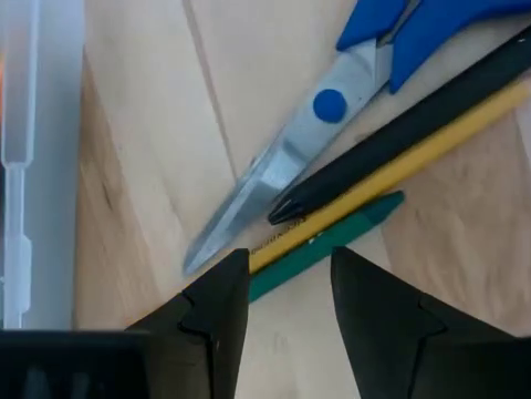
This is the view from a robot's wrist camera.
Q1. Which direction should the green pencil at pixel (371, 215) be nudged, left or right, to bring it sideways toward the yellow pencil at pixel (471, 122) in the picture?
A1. right

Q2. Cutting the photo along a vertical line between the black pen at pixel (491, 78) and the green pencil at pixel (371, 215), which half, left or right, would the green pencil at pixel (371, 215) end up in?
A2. left

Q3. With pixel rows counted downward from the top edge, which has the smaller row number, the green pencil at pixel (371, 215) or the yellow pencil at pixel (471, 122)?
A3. the yellow pencil

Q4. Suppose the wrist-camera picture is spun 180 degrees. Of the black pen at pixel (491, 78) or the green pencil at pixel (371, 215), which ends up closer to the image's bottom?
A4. the black pen

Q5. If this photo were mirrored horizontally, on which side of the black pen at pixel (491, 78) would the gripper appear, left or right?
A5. right

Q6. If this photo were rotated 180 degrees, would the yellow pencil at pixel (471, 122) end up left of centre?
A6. yes

